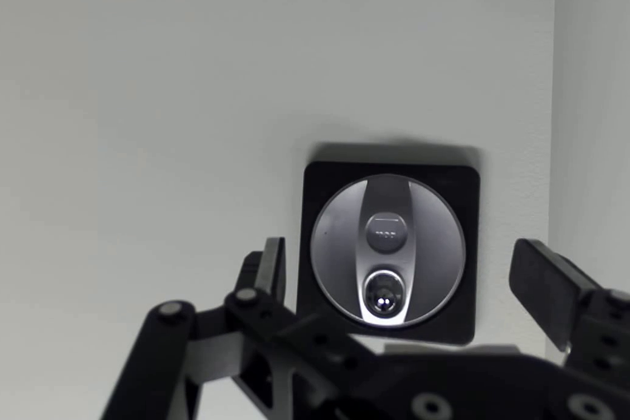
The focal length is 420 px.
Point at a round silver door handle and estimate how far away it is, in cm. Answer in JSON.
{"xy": [388, 249], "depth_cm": 20.4}
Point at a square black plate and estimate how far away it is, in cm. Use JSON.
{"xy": [462, 180], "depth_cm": 21.4}
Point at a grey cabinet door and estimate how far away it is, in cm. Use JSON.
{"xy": [145, 134], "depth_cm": 24.6}
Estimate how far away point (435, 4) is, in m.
0.23
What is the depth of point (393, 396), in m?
0.07
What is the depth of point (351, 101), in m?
0.23
